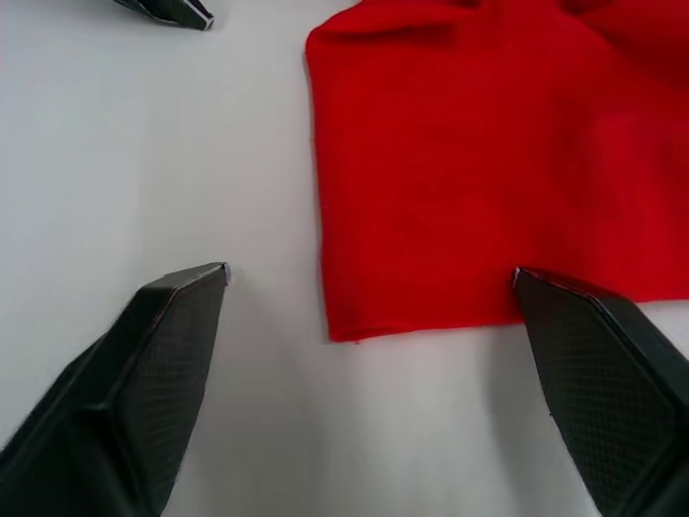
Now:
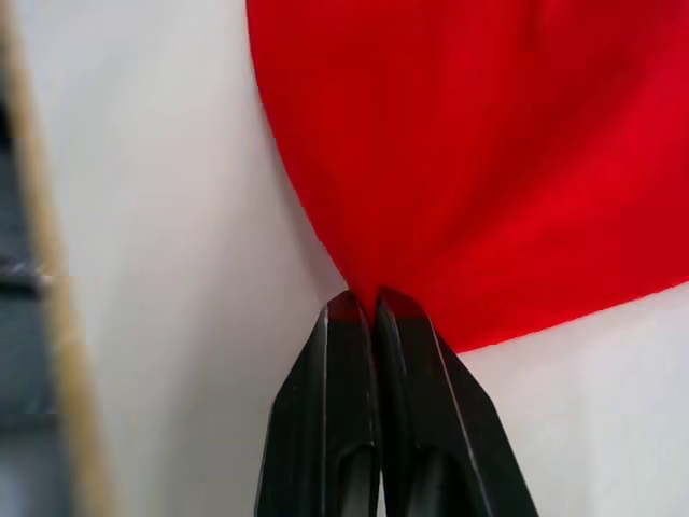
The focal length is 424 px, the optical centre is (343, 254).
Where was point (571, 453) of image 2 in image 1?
out of view
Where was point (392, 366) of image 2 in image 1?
on the gripper
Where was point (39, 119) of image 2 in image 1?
out of view
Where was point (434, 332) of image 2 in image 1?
on the gripper
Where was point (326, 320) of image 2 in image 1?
on the gripper
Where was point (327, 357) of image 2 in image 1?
on the gripper
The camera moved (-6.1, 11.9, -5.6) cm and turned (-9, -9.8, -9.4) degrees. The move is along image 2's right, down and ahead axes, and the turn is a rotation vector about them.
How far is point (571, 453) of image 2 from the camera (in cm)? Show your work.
In image 1: out of view, so can't triangulate
Estimated depth ≈ 9.4 cm
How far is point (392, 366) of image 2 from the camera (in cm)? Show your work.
In image 1: it moves with the camera, so can't triangulate
Estimated depth ≈ 6.7 cm
